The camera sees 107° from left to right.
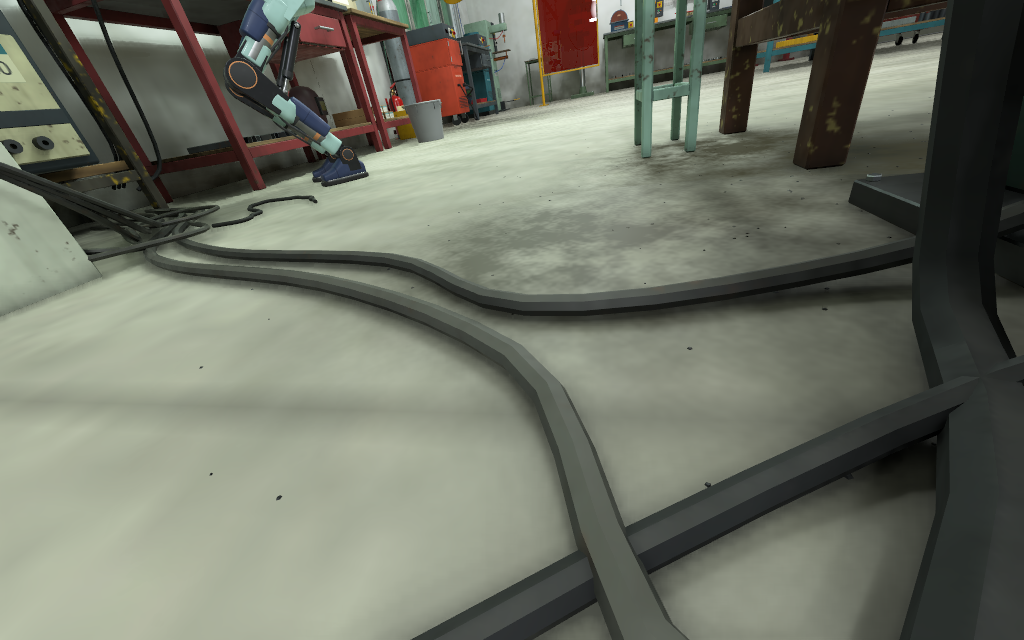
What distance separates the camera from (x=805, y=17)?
657 millimetres

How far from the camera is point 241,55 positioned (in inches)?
49.52

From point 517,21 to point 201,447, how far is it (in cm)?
882.9

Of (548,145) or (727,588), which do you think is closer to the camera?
(727,588)

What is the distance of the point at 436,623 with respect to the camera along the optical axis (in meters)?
0.165

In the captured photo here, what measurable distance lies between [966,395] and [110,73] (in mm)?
3083

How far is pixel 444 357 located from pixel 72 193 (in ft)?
2.933

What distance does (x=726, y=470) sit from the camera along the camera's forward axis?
205 millimetres

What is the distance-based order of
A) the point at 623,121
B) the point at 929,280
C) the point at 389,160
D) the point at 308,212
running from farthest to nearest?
the point at 389,160, the point at 623,121, the point at 308,212, the point at 929,280

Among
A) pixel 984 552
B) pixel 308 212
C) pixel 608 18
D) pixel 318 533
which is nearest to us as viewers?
pixel 984 552

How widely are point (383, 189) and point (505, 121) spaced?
295.6 cm

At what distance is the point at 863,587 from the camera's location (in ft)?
0.500

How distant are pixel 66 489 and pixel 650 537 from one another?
0.396 meters

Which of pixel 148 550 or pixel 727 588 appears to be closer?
pixel 727 588

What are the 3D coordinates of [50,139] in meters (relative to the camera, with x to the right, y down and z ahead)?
(-1.489, -0.583, 1.226)

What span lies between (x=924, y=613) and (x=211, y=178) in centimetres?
316.6

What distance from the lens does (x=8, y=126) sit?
3.785 feet

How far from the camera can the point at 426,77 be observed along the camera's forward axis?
4.523m

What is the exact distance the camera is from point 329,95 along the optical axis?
3.427 m

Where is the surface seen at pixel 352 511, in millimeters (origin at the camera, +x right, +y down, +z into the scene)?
(-92, 111, 220)

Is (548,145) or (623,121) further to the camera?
(623,121)

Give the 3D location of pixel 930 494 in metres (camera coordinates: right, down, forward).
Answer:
(0.197, 0.082, 0.178)

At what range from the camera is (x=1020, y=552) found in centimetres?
12.5
